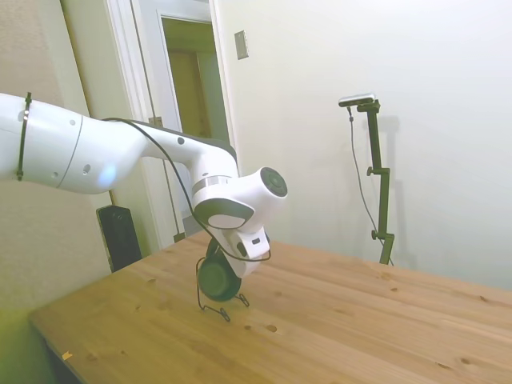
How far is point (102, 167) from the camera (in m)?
0.426
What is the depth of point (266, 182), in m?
0.580
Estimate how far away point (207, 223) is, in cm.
58.2
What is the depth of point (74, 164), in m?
0.406
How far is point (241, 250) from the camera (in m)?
0.672
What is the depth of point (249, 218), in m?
0.594
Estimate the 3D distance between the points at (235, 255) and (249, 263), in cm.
4.6
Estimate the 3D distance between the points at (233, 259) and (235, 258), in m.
0.011
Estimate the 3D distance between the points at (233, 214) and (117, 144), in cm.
22.4
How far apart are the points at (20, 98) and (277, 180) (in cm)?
40.5
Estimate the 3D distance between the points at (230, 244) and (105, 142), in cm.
37.9
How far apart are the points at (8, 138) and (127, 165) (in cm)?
13.9
